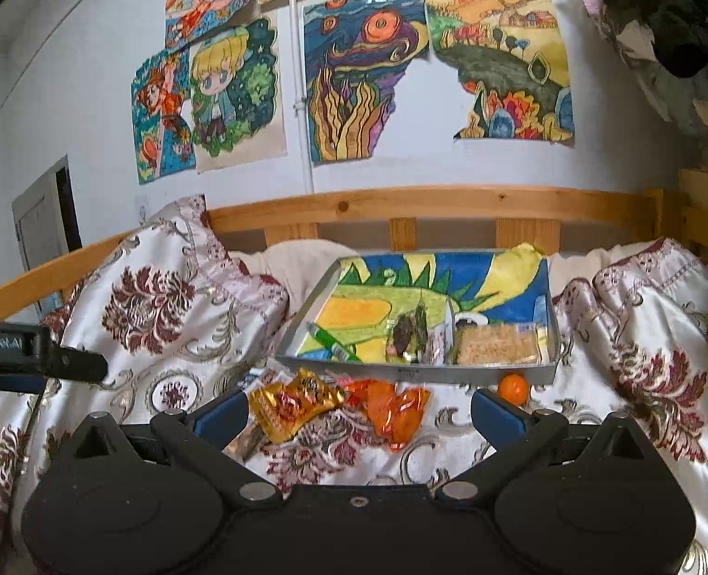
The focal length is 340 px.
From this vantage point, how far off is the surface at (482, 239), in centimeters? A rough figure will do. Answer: about 58 centimeters
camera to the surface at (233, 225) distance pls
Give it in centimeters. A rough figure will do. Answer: about 71 centimeters
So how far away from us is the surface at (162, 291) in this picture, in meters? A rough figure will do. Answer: about 0.51 meters
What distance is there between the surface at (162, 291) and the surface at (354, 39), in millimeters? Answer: about 594 millimeters
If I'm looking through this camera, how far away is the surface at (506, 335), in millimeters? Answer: about 382 millimeters
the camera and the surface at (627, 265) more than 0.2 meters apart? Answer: yes
